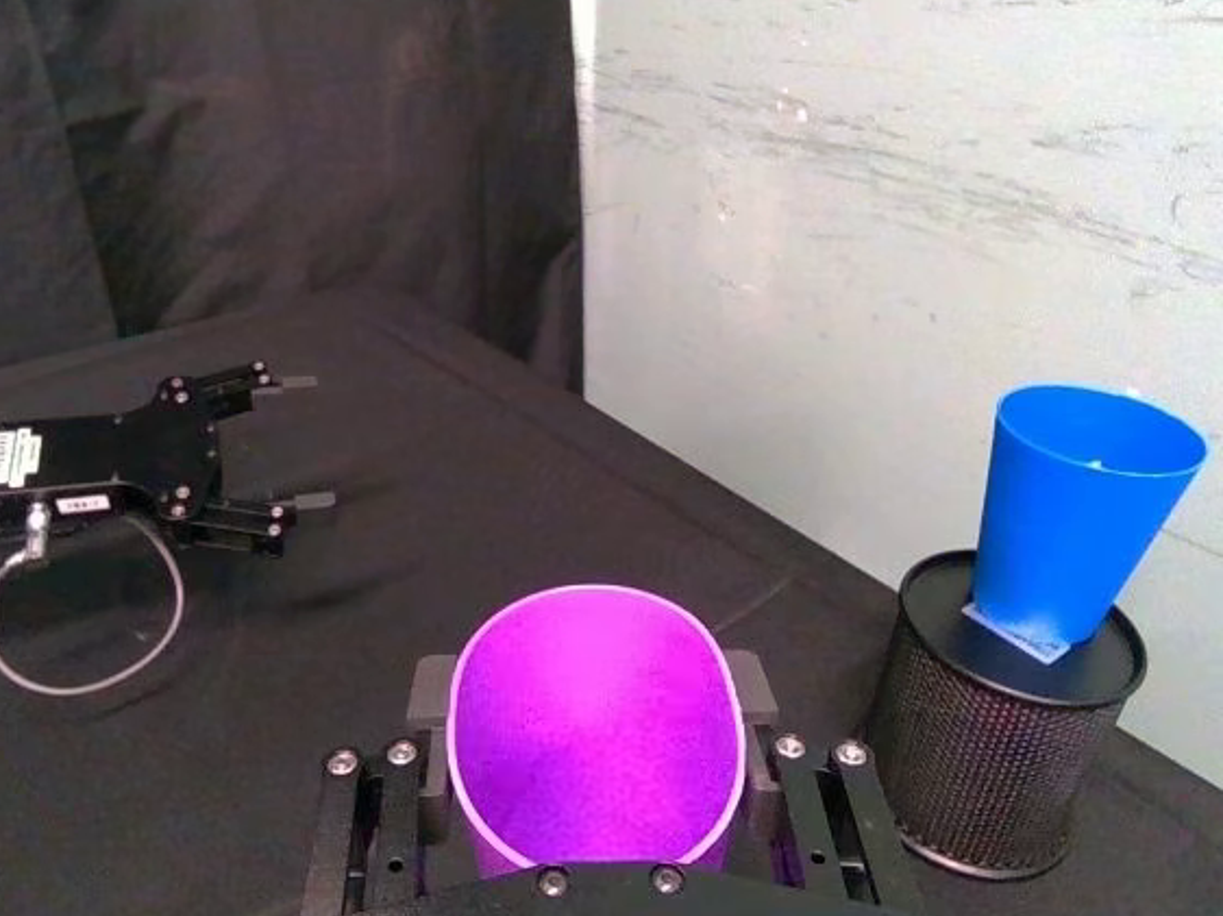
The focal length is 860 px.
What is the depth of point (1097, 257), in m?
0.583
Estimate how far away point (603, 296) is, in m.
1.083
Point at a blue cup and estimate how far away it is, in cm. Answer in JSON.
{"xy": [1089, 475], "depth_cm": 27.0}
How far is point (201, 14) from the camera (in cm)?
72.8
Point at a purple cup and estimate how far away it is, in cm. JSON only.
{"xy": [597, 725], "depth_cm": 16.9}
